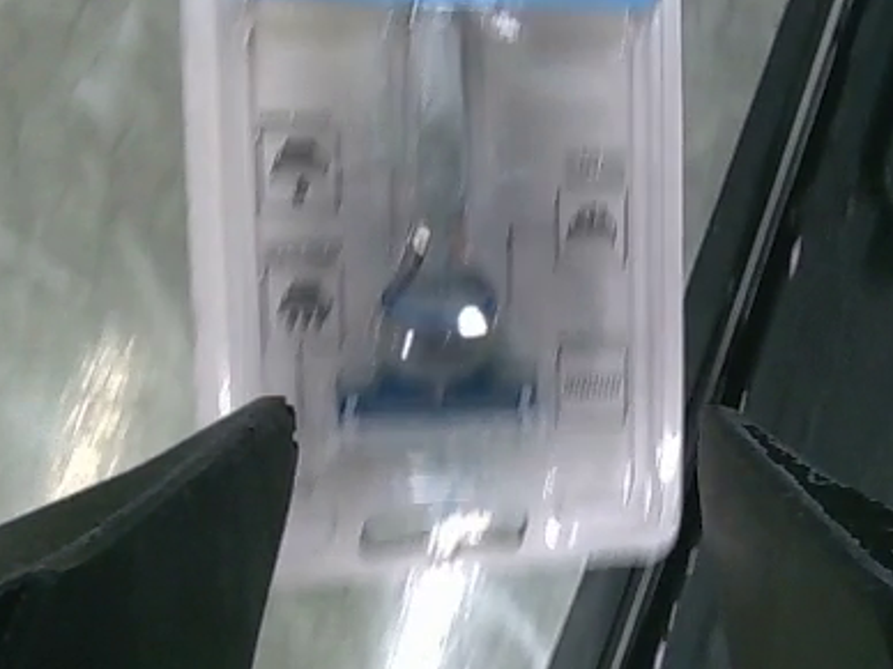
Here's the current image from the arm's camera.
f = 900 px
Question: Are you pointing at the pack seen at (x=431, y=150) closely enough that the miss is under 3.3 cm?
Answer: yes

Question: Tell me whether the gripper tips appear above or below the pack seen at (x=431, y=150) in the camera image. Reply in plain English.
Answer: The gripper tips appear below the pack seen at (x=431, y=150) in the camera image.

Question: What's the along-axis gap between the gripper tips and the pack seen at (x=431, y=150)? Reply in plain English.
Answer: Along the gripper's pointing direction, the pack seen at (x=431, y=150) lies ahead of the fingertips by 6.7 cm.

